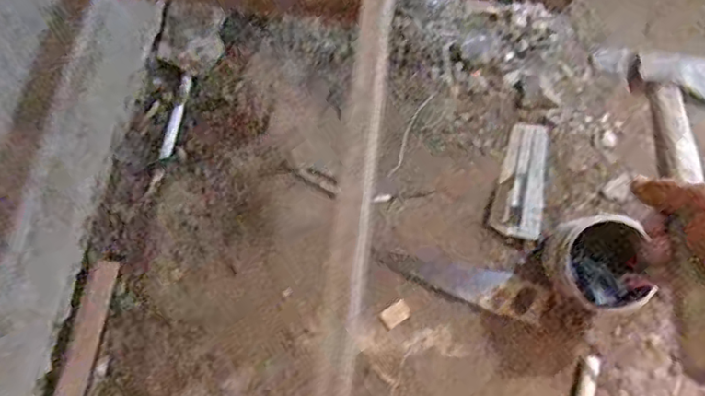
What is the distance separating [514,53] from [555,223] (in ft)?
1.516

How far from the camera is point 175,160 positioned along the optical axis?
148.0cm

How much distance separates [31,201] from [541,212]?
1.025 meters

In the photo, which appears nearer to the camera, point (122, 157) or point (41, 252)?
point (41, 252)

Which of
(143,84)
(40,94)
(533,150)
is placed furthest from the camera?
(143,84)

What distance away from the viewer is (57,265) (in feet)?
4.051

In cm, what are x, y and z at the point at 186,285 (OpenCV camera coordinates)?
(-36.8, 19.5, 131.4)

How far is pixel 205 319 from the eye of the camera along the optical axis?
49.39 inches

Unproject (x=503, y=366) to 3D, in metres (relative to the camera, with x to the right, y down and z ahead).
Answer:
(0.310, 0.346, 1.215)

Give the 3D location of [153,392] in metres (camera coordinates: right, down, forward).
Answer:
(-0.397, 0.388, 1.181)

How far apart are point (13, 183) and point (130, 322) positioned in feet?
1.341

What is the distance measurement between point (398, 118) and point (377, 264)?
351 mm

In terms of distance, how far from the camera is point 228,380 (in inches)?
46.19

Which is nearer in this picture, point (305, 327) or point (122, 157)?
point (305, 327)

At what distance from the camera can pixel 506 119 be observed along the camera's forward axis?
1435mm

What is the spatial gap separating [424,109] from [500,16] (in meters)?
0.329

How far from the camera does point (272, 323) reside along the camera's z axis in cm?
123.2

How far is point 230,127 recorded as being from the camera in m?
1.488

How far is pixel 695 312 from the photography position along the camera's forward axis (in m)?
0.400

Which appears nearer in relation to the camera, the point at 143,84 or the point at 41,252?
the point at 41,252

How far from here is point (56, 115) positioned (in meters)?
1.183

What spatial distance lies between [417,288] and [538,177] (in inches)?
14.84

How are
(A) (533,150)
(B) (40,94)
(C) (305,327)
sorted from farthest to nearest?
(A) (533,150), (C) (305,327), (B) (40,94)
